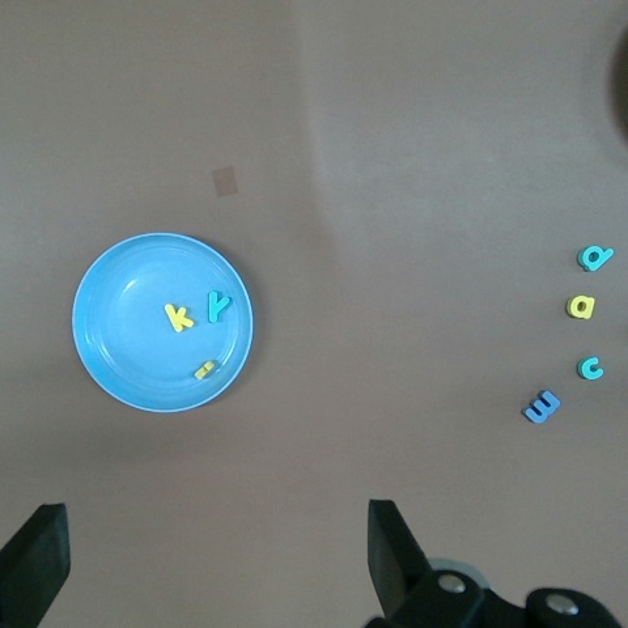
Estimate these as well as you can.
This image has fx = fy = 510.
Operator: Is the blue plate at (145, 363) less than 37 in away from the gripper tips or not? (Y/N)
Robot: Y
